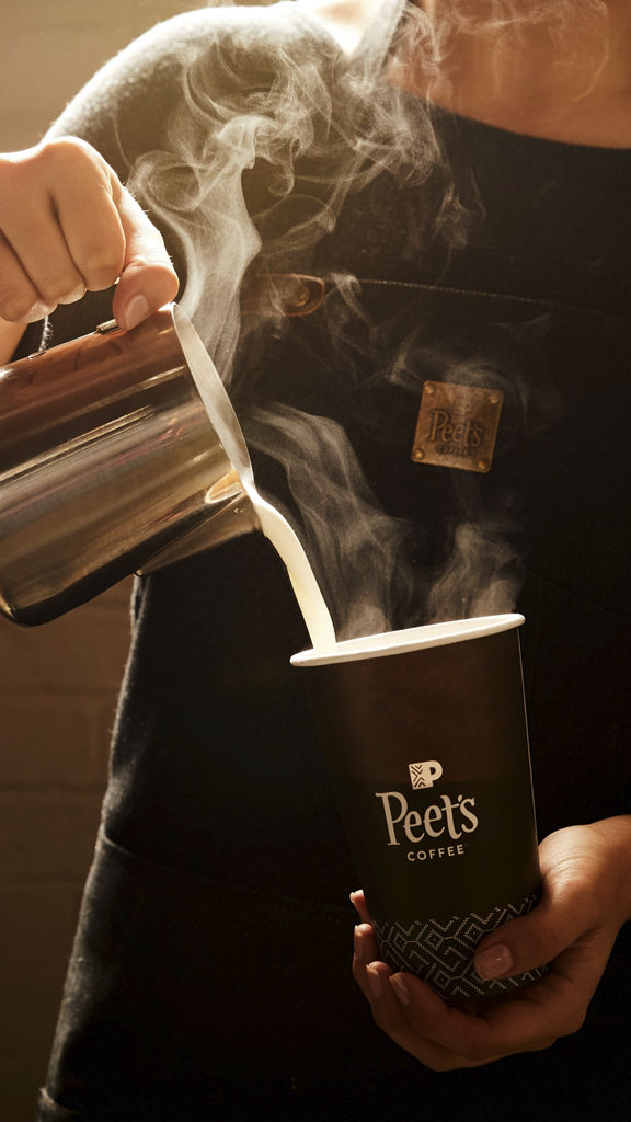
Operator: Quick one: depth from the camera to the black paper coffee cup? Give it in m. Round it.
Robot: 0.48 m
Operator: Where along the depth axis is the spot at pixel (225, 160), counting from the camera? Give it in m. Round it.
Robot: 0.68 m
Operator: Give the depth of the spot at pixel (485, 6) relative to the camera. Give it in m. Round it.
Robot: 0.67 m
